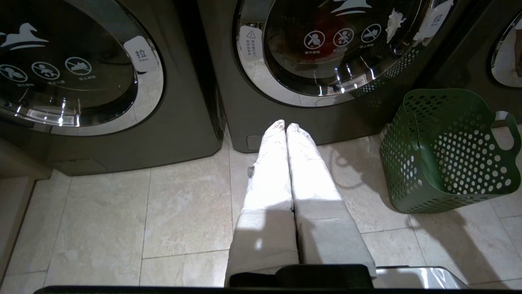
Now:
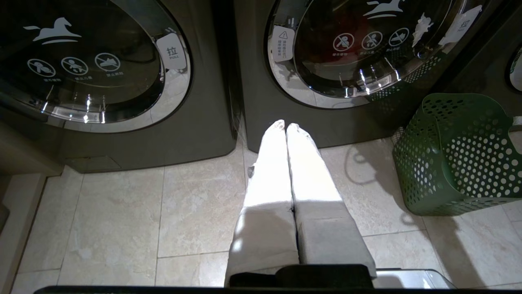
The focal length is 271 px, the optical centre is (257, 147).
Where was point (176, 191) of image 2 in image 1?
[162, 192]
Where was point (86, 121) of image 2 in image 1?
[61, 124]
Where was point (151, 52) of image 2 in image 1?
[120, 55]
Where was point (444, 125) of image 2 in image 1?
[430, 122]
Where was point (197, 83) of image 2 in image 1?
[172, 84]
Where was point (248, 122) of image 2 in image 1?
[231, 122]
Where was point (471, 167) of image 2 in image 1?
[457, 163]
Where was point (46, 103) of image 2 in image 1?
[20, 106]
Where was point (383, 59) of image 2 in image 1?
[358, 58]
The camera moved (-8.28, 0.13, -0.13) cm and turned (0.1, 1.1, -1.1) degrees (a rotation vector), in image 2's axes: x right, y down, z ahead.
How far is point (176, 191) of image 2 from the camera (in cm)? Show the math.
Match in image 1: (162, 192)
Lens distortion: small
Without the rotation = (162, 192) rotated by (-0.1, -1.1, 1.1) degrees = (155, 191)
Parallax in x = 155 − 176 = -21 px
Pixels from centre = 155 − 257 = -102 px
Depth = (focal length × move right − pixels from centre × move ahead) ÷ parallax = (271 × (-8.28) − (-102) × (-0.13)) ÷ (-21) = (-2243.88 − 13.26) ÷ (-21) = -2257.14 ÷ (-21) = 107.5 cm
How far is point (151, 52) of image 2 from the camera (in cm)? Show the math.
Match in image 1: (120, 55)
Lens distortion: small
Without the rotation = (120, 55) rotated by (-0.1, -1.1, 1.1) degrees = (115, 52)
Parallax in x = 115 − 151 = -36 px
Pixels from centre = 115 − 257 = -142 px
Depth = (focal length × move right − pixels from centre × move ahead) ÷ parallax = (271 × (-8.28) − (-142) × (-0.13)) ÷ (-36) = (-2243.88 − 18.46) ÷ (-36) = -2262.34 ÷ (-36) = 62.8 cm
